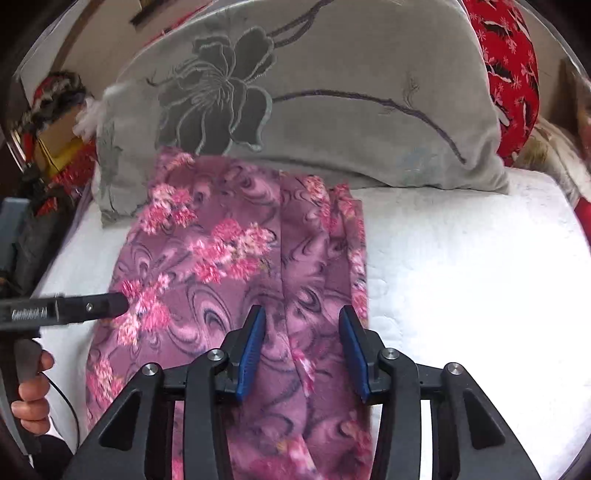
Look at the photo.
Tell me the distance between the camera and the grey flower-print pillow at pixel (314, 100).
16.2 centimeters

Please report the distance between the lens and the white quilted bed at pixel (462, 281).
13.0 centimeters

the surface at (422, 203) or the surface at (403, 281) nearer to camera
the surface at (403, 281)

